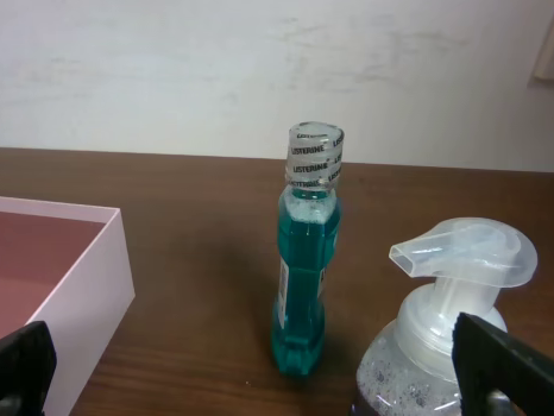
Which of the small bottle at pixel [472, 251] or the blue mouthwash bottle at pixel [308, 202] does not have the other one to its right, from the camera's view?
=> The small bottle
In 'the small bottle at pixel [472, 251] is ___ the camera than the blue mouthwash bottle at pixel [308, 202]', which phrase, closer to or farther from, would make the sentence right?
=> Closer to
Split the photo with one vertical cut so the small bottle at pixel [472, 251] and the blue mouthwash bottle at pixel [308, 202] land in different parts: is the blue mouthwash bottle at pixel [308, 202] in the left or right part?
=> Left
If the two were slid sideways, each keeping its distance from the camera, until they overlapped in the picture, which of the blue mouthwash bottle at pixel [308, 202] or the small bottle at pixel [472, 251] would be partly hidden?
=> The blue mouthwash bottle
